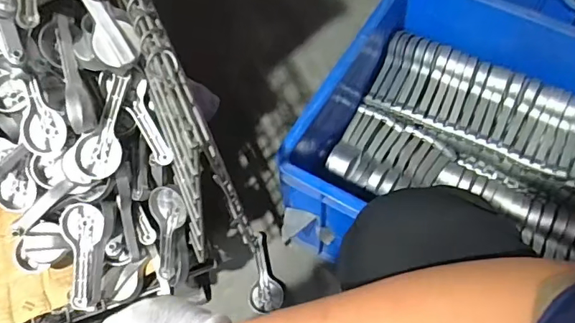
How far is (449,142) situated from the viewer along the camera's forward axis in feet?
2.51

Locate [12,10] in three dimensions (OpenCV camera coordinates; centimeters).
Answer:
(-28.6, -15.7, 51.0)

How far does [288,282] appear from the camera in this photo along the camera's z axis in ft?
2.71

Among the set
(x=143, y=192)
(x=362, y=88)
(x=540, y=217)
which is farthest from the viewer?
(x=362, y=88)

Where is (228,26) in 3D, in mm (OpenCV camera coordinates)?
(-121, -276, 1012)

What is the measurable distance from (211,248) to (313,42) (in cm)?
50.1

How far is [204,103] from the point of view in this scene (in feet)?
2.90

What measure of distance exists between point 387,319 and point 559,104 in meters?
0.56

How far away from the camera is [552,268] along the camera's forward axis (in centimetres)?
29.7

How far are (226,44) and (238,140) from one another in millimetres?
210

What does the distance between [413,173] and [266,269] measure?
28.9cm

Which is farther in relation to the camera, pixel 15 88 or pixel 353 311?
pixel 15 88

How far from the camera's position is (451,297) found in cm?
30.3

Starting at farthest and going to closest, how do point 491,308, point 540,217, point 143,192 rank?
1. point 540,217
2. point 143,192
3. point 491,308

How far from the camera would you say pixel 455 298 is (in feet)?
0.99

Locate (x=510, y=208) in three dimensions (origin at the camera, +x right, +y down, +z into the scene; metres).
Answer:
(0.324, 0.069, 0.726)

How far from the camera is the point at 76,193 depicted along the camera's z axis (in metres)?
0.63

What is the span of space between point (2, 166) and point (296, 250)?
459 mm

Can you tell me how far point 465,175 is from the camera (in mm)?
762

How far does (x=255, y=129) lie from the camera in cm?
95.2

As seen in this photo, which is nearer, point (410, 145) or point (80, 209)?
point (80, 209)

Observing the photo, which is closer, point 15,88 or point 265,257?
point 15,88

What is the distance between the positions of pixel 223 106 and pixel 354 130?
0.29 meters
